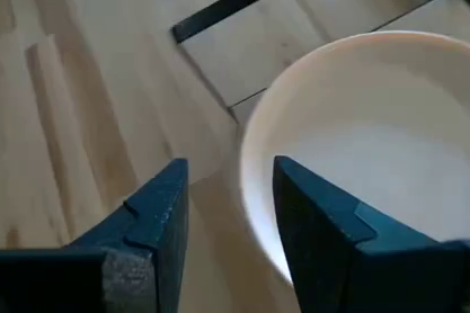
* **the off-white plate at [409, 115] horizontal side vs hand:** right
* **camera range to the off-white plate:** 25.1 centimeters
